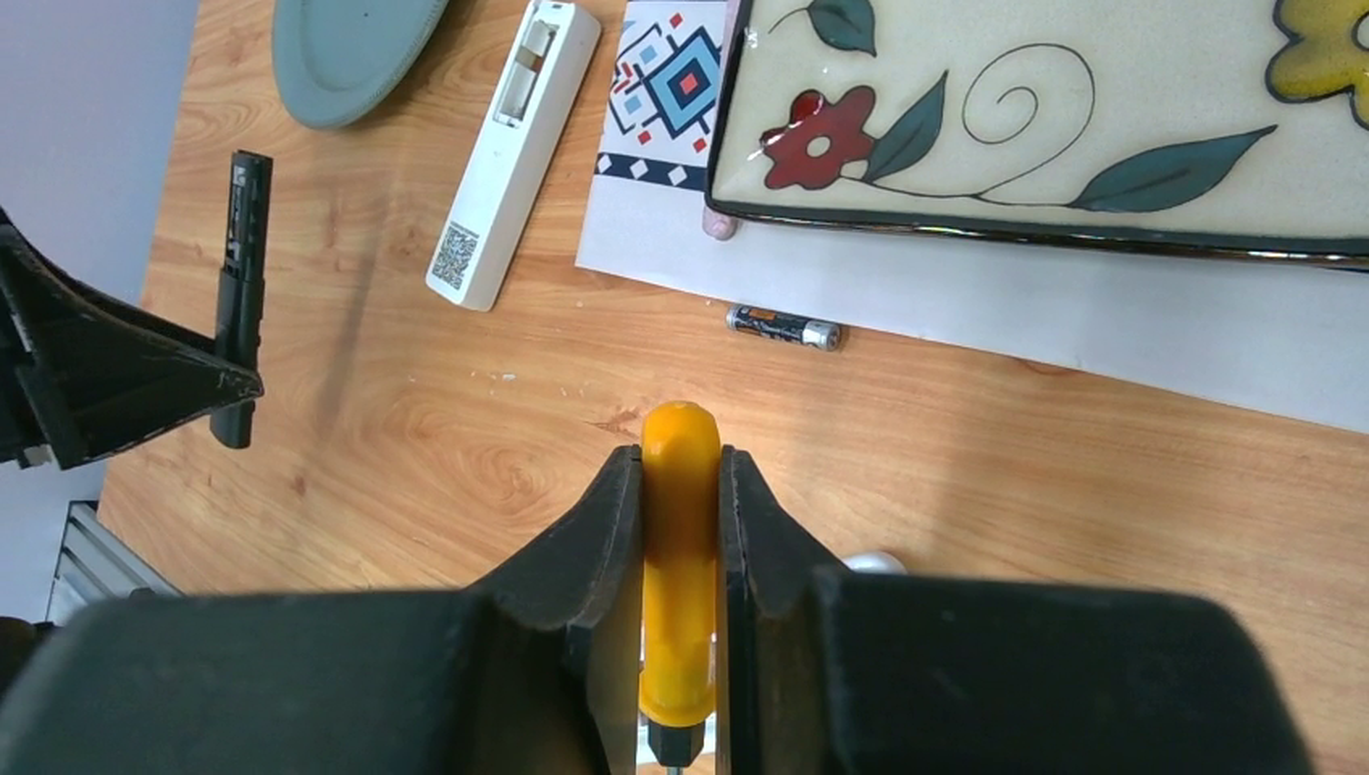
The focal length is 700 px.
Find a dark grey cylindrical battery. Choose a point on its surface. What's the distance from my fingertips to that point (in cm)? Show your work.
Where the fingertips would meet: pixel (649, 467), depth: about 14.9 cm
Dark grey cylindrical battery: pixel (782, 326), depth: about 24.7 cm
Forward = object depth - fingertip depth = 24.7 - 14.9 = 9.8 cm
Right of the fingertips: about 4.3 cm
Down from the fingertips: about -3.8 cm
Total distance = sqrt(forward^2 + right^2 + down^2) = sqrt(9.8^2 + 4.3^2 + (-3.8)^2) = 11.4 cm
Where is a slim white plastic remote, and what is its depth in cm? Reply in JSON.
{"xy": [557, 31], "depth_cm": 31.9}
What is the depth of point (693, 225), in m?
0.28
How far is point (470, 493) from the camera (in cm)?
34.2
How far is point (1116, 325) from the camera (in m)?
0.19
